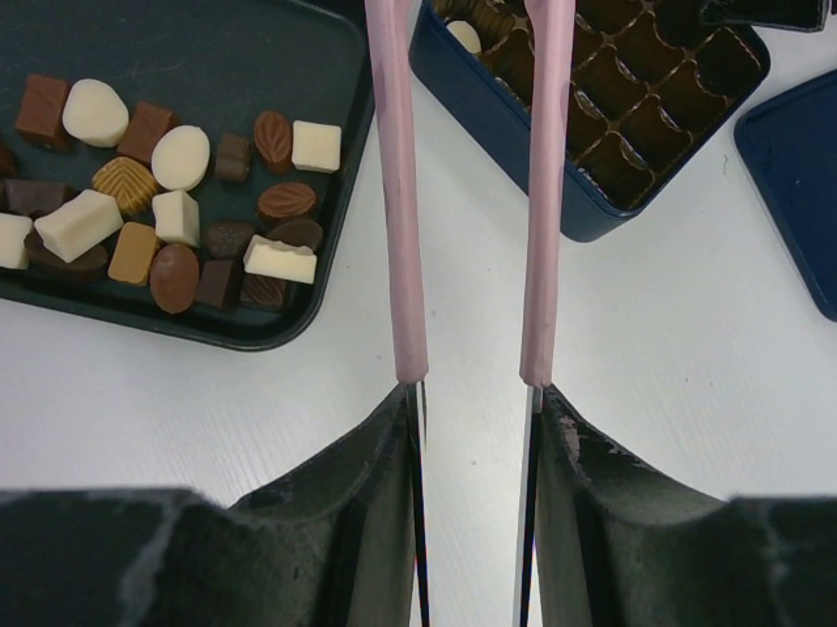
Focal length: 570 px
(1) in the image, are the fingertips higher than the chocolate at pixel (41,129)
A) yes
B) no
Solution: B)
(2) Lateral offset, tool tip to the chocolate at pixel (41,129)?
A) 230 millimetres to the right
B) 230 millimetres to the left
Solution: B)
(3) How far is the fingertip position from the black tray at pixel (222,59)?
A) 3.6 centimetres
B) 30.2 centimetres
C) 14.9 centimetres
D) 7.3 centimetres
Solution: B)
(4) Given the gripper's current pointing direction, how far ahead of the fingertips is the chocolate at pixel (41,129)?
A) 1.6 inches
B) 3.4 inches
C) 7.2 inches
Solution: C)
